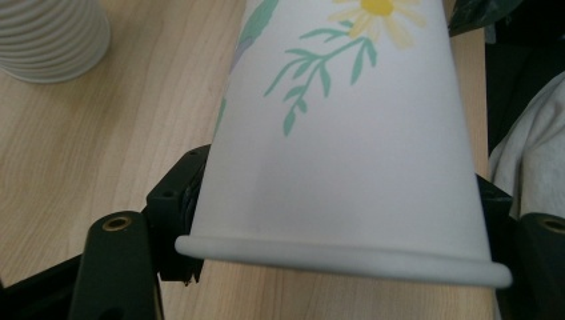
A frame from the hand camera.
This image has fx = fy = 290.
**ok so the spot at pixel [221, 66] and the spot at pixel [495, 64], which one is further away from the camera in this shot
Answer in JSON.**
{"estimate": "spot at pixel [495, 64]"}

**How far is it from the spot at pixel [27, 78] over to the spot at pixel [221, 66] (millimeters)? Answer in JSON.**
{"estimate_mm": 119}

**How far does the camera sit from the spot at pixel [489, 127] (millimeters)? Answer in JSON.**
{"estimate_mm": 238}

**Estimate, in the real 3D scene, the distance from the spot at pixel [495, 64] to the spot at pixel [231, 298]. Use millimeters. Answer in JSON.**
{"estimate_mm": 290}

